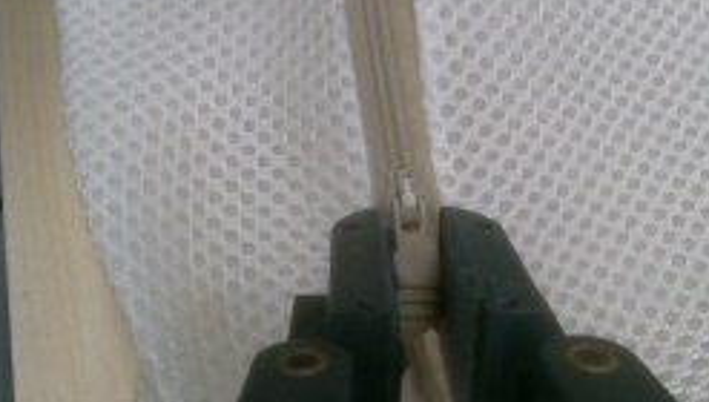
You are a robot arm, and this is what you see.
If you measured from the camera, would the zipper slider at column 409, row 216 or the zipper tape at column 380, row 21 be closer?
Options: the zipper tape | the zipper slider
the zipper slider
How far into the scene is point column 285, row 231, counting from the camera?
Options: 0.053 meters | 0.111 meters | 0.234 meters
0.111 meters
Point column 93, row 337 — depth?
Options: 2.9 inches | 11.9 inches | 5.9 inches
5.9 inches
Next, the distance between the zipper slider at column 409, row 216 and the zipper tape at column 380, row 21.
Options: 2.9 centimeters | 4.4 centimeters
4.4 centimeters
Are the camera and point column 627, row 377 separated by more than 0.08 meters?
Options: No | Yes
No
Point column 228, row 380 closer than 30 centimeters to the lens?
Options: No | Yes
Yes
